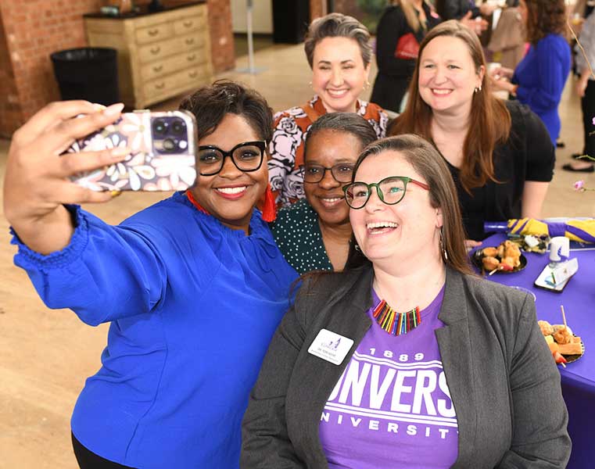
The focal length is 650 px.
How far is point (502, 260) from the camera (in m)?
2.439
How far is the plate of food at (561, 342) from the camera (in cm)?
189.3
